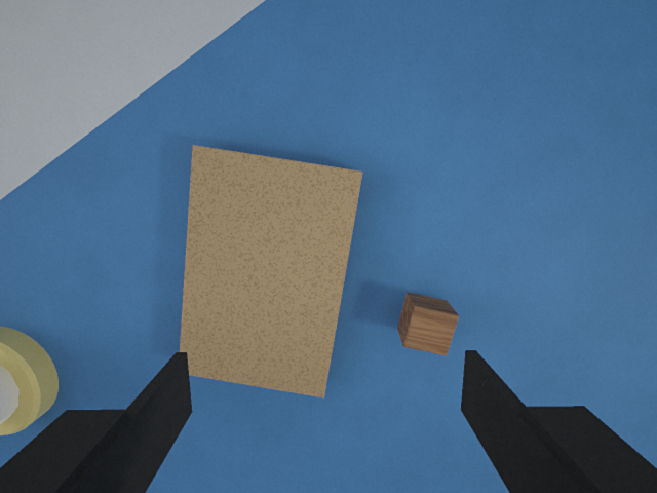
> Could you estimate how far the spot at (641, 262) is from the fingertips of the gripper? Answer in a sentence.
The gap is 26.2 cm.
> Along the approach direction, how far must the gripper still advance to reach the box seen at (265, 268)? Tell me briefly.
About 12.8 cm along the axis.
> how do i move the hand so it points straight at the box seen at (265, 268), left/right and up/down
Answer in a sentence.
4.2 cm left and 0.3 cm up should do it.
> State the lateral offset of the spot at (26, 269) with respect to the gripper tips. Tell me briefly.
Should be 23.8 cm left.
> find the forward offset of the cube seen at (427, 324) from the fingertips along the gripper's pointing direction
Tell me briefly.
11.3 cm in the pointing direction.
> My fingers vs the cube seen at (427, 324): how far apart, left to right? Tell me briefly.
Close to 6.8 cm right.
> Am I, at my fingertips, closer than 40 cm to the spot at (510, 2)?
yes
